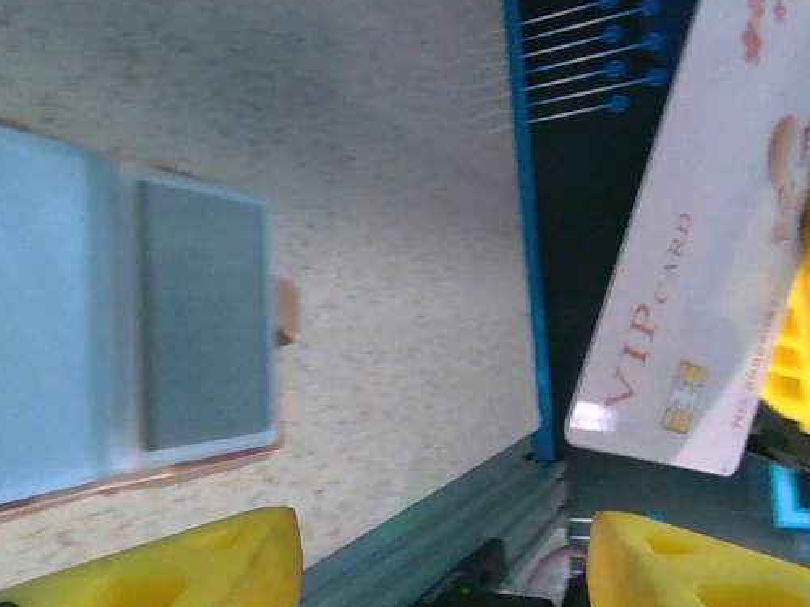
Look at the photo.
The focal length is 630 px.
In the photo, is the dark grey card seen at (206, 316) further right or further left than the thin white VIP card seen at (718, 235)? left
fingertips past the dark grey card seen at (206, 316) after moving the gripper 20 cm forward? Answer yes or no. yes
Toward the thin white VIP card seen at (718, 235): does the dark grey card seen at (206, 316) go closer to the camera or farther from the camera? closer
